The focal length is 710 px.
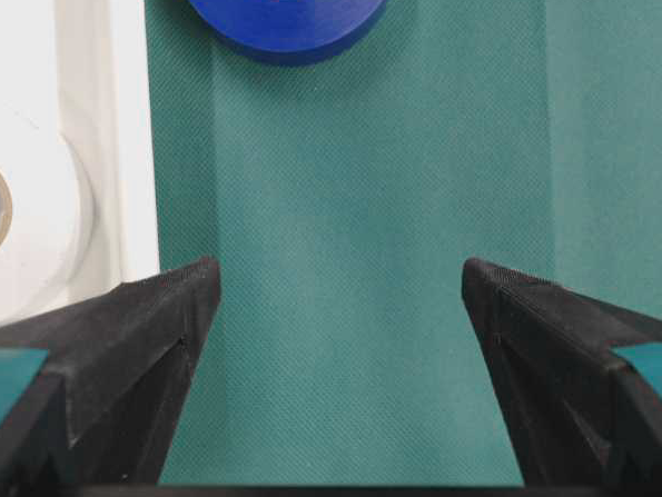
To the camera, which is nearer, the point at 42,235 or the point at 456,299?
the point at 42,235

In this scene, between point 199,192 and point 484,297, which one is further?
point 199,192

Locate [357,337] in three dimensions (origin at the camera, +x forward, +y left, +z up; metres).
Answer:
(0.243, -0.009, -0.030)

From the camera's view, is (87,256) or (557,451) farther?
(87,256)

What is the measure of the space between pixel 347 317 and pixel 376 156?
5.6 cm

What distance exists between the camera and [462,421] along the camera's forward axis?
242mm

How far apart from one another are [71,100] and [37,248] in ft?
0.180

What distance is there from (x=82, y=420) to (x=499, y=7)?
20.5 centimetres

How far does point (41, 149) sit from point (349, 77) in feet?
0.344

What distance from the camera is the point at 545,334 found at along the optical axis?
0.113m

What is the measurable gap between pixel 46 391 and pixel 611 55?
0.729 feet

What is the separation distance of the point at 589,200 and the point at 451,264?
52 mm

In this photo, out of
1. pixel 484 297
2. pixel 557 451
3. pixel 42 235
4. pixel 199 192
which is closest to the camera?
pixel 557 451

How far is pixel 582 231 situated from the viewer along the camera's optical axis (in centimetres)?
24.4

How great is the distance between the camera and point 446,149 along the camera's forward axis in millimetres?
245

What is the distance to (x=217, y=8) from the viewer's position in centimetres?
22.6

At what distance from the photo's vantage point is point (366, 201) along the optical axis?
9.60 inches

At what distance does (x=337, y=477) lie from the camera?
9.49 inches

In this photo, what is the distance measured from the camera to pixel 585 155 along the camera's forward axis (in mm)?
245

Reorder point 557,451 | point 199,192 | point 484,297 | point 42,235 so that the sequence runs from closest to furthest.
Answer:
1. point 557,451
2. point 484,297
3. point 42,235
4. point 199,192

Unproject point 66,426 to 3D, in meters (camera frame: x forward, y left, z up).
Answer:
(0.095, 0.036, -0.024)

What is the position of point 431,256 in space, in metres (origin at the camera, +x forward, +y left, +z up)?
(0.244, -0.034, -0.003)

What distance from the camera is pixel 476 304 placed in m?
0.155
